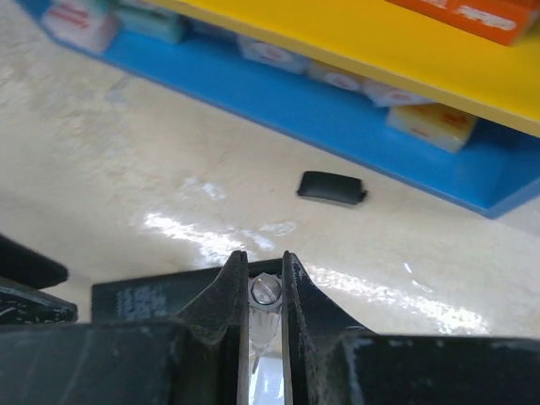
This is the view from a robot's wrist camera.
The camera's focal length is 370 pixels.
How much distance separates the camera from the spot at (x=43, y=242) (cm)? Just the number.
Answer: 36.6
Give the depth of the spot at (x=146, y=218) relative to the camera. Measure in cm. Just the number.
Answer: 36.1
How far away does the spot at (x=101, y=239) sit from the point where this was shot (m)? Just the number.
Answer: 0.360
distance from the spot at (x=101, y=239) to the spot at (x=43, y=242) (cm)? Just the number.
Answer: 6.2
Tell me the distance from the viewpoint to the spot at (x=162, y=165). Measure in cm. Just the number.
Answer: 37.6
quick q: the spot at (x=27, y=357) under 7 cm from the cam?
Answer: Yes
